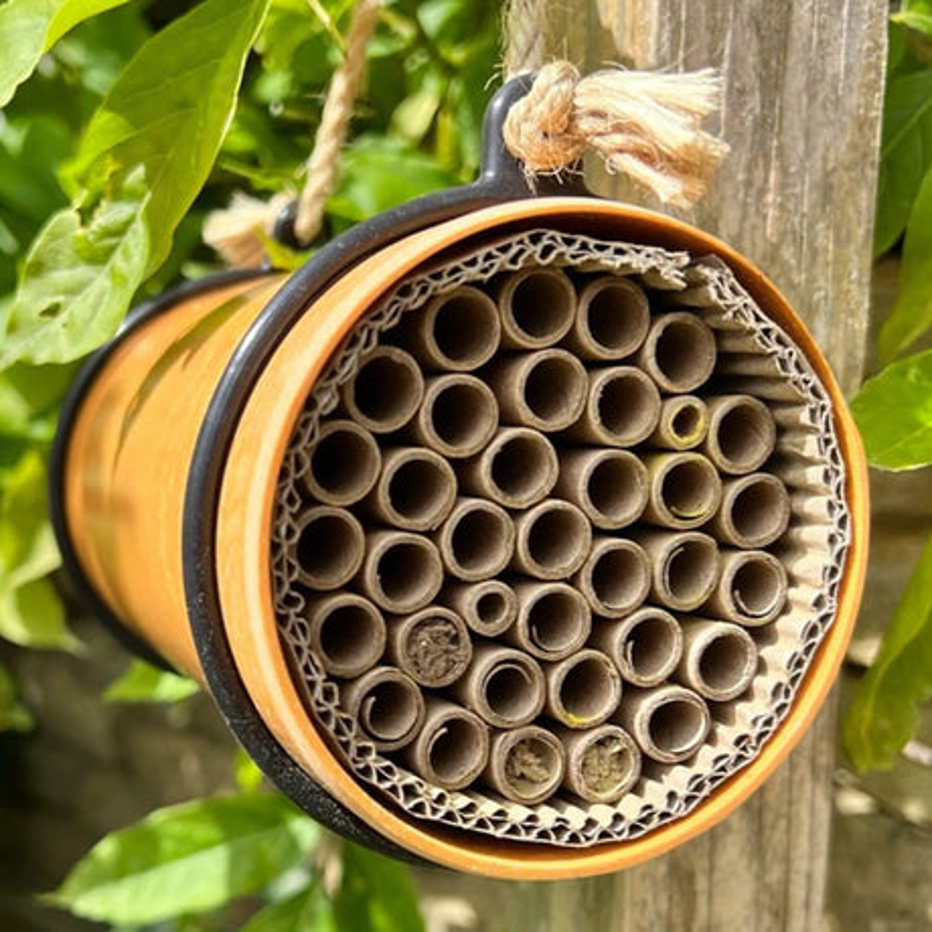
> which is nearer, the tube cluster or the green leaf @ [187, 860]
the tube cluster
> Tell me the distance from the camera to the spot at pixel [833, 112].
27.6 centimetres
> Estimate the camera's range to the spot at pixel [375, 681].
23.1 centimetres
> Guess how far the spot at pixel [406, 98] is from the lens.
36.8 centimetres
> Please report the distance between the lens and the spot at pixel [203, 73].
28.6 centimetres
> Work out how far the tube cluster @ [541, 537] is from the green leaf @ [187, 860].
13.8 centimetres
